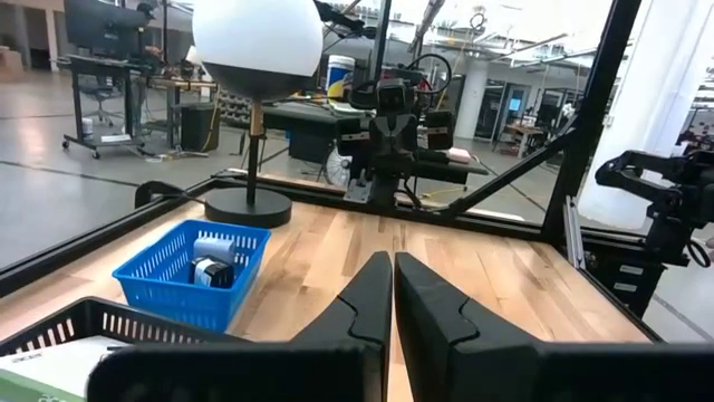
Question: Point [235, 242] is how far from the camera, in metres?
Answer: About 0.46 m from the camera.

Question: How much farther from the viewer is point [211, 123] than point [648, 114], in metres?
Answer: Estimated 0.63 m.

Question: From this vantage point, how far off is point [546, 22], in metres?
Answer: Roughly 3.39 m from the viewpoint.

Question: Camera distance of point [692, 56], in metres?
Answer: 2.58 m from the camera.

